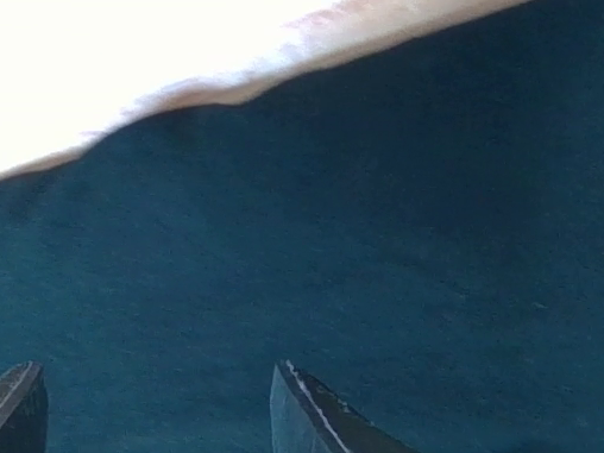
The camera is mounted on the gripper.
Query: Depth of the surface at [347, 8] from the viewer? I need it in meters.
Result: 0.175
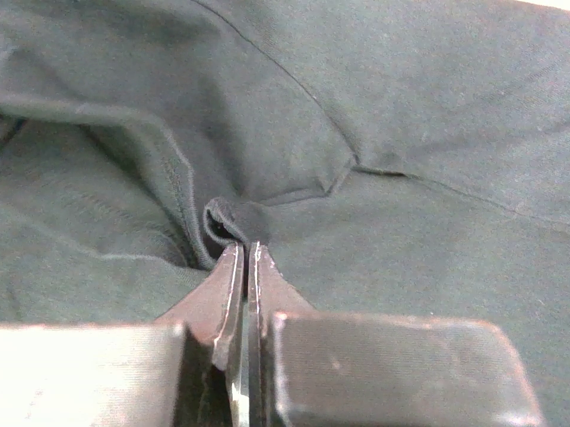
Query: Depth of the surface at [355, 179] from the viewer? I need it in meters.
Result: 0.208
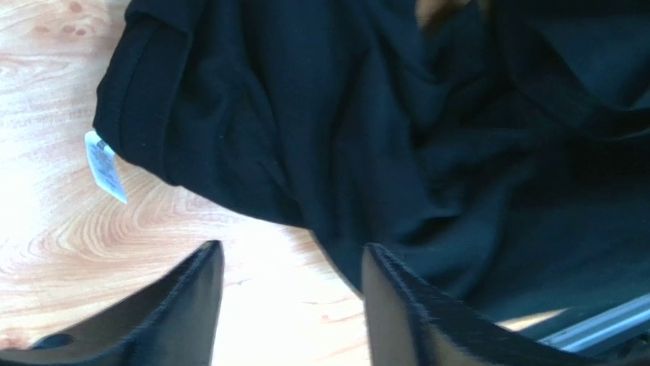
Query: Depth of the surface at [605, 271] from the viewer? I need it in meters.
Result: 0.290
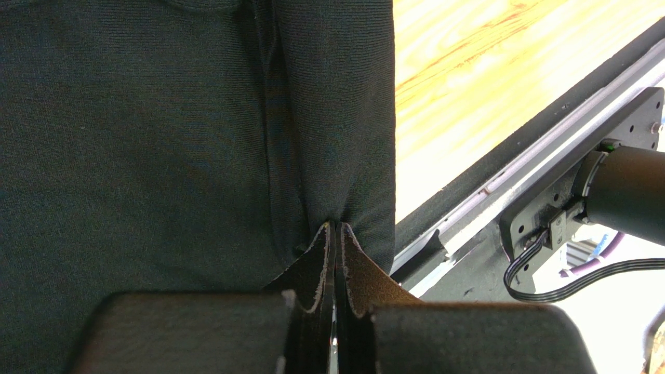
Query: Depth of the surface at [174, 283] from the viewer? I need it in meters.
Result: 0.141
